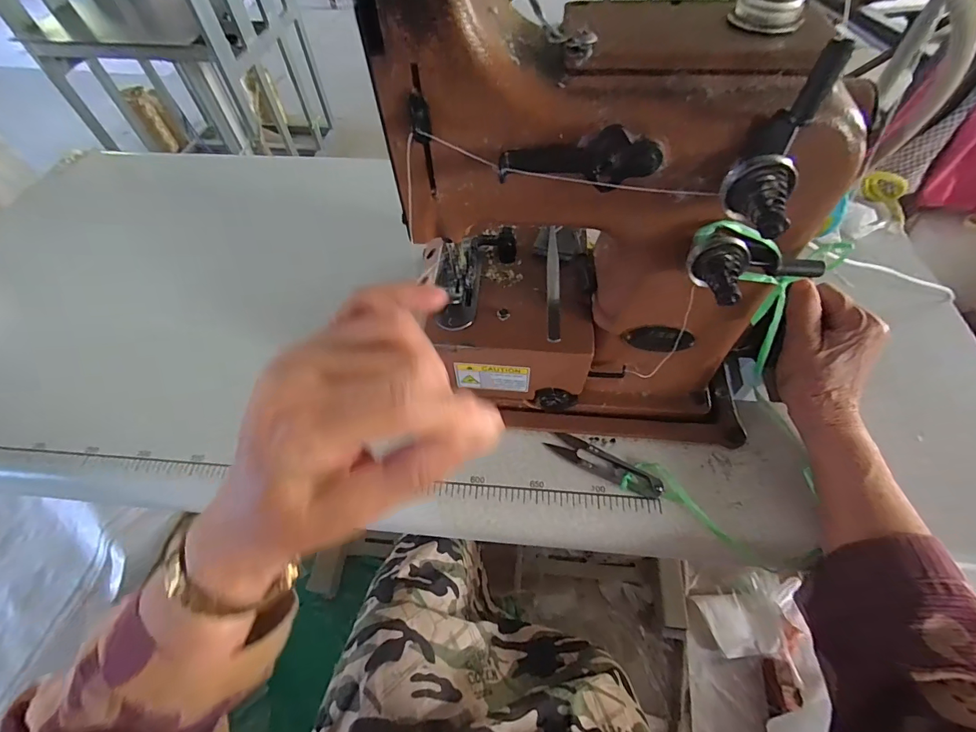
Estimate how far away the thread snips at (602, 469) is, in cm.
36.8
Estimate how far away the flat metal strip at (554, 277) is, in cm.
33.8
